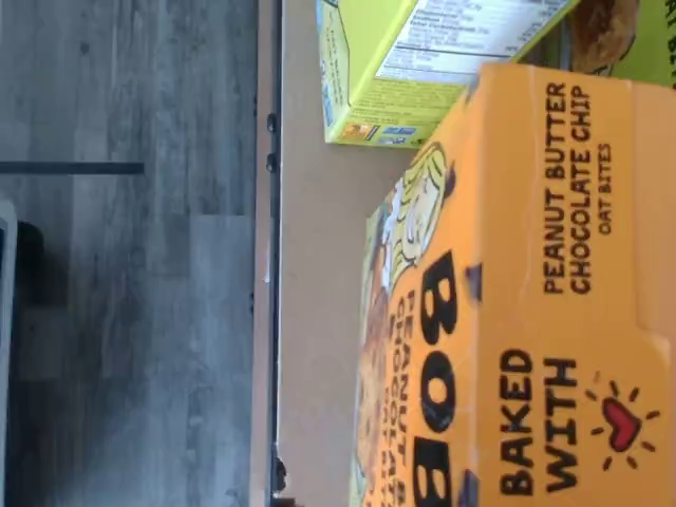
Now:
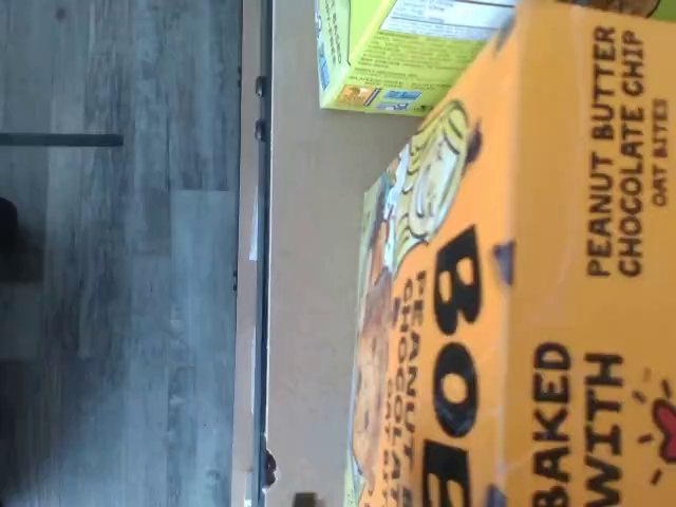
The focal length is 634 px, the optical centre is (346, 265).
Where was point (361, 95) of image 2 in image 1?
[362, 131]
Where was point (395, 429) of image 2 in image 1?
[391, 431]
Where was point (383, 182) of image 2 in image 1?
[382, 210]
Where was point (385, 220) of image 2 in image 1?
[383, 245]
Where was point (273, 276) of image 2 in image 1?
[283, 297]
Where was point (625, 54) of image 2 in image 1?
[574, 106]
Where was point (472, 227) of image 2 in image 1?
[449, 252]
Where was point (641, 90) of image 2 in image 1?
[588, 136]
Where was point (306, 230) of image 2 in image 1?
[314, 255]
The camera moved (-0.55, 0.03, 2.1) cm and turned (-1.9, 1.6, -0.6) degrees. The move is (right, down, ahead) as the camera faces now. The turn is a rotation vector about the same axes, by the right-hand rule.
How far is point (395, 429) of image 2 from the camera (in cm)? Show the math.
Same point in image 1: (391, 431)
Lens distortion: small
Without the rotation = (391, 431) rotated by (1.9, -1.6, 0.6) degrees = (371, 409)
Parallax in x = 371 - 395 = -24 px
Pixels from centre = 371 - 346 = 25 px
Depth = (focal length * move right - pixels from centre * move ahead) / parallax = (634 * (-0.55) - 25 * 2.1) / (-24) = (-348.7 - 52.5) / (-24) = -401.2 / (-24) = 16.7 cm
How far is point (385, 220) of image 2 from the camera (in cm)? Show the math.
Same point in image 1: (383, 245)
Lens distortion: small
Without the rotation = (383, 245) rotated by (1.9, -1.6, 0.6) degrees = (366, 224)
Parallax in x = 366 - 385 = -19 px
Pixels from centre = 366 - 346 = 20 px
Depth = (focal length * move right - pixels from centre * move ahead) / parallax = (634 * (-0.55) - 20 * 2.1) / (-19) = (-348.7 - 42) / (-19) = -390.7 / (-19) = 20.6 cm
